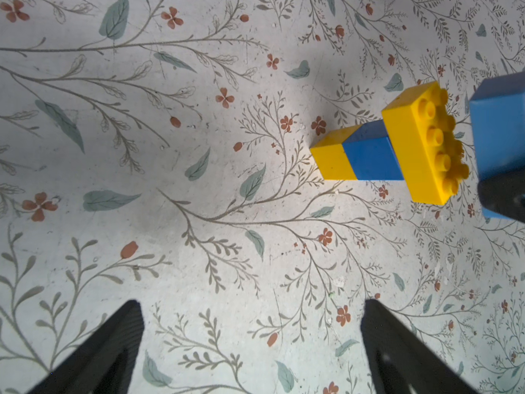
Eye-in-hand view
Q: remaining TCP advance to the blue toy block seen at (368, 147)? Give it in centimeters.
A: about 10.1 cm
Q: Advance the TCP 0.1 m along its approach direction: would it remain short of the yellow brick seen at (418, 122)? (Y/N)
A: N
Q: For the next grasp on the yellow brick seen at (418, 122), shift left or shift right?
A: right
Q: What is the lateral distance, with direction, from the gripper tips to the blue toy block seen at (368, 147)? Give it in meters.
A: right 0.082 m
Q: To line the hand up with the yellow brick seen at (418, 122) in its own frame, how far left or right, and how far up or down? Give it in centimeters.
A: right 9.4 cm and up 4.5 cm
